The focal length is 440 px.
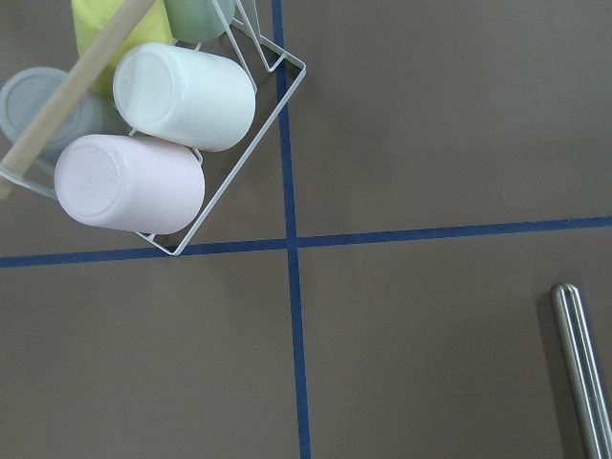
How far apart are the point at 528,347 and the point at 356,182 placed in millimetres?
224

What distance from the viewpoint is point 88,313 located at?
425mm

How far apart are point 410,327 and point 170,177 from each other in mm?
256

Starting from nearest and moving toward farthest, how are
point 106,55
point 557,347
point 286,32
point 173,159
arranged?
1. point 106,55
2. point 173,159
3. point 557,347
4. point 286,32

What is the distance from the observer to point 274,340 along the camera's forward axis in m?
0.419

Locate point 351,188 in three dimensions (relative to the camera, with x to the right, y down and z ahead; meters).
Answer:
(0.044, -0.042, 0.435)

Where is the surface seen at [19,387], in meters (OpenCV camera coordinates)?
(-0.271, 0.147, 0.417)

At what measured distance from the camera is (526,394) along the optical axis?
0.409 m

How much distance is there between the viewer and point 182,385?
16.34 inches

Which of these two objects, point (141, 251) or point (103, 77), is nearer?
point (103, 77)

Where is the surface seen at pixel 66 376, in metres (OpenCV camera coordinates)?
(-0.226, 0.136, 0.418)

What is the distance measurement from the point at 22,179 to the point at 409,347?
33.7cm

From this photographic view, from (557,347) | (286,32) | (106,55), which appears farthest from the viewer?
(286,32)

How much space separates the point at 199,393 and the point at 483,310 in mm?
277

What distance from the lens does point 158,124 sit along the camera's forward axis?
0.289 meters

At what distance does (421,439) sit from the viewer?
0.406 metres

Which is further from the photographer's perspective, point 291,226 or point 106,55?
point 291,226

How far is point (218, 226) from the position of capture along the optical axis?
433 mm

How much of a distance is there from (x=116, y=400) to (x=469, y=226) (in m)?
0.372

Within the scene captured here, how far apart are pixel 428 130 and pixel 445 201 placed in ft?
0.238

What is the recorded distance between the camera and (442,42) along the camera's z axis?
451mm

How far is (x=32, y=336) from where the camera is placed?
0.423 metres

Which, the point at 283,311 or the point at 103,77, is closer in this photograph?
the point at 103,77
